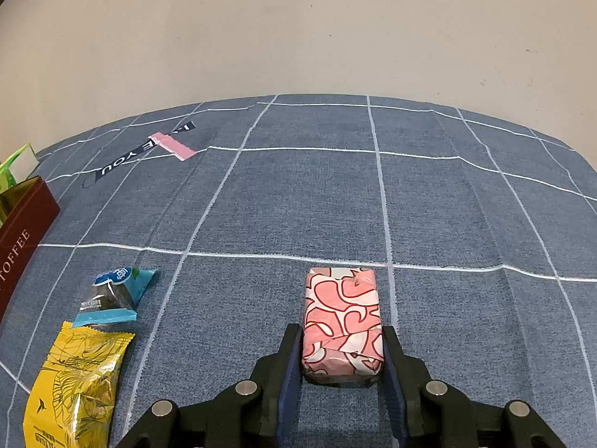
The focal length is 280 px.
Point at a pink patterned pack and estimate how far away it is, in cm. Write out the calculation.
Location: (343, 341)
Endpoints: (304, 325), (380, 325)
Apparent size = 380 - 304 = 76 px
Real size ≈ 3.0 cm
Distance = focal length · real size / apparent size = 280 · 3.0 / 76 = 11.1 cm
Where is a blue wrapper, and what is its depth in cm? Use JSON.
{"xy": [115, 293], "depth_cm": 11.6}
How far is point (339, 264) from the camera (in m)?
0.159
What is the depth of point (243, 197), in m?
0.195
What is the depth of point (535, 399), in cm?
10.5
